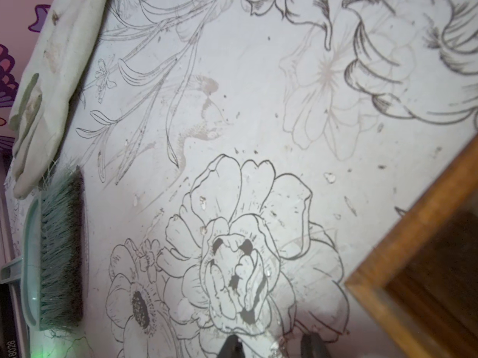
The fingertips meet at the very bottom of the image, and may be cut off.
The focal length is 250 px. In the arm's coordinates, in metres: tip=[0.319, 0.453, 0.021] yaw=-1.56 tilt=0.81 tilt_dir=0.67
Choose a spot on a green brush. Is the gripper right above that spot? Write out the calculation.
Green brush: pixel (48, 266)
Where the gripper would land: (287, 341)
Error right in the picture ≈ -0.236 m
Error up in the picture ≈ 0.016 m
Picture right, in the arm's axes = (cos(yaw), sin(yaw)) = (cos(-1.56), sin(-1.56)) = (0.011, -1.000)
Picture up, in the arm's axes = (-sin(yaw), cos(yaw)) = (1.000, 0.011)
Move = error right × picture right + error up × picture up = -0.236 × (0.011, -1.000) + 0.016 × (1.000, 0.011) = (0.013, 0.236) m
New position = tip + move = (0.319, 0.453) + (0.013, 0.236) = (0.332, 0.689) m
Distance to move = √(0.013² + 0.236²) = 0.236 m
Lined up (within 0.02 m)? 0.236 ≥ 0.02, so no
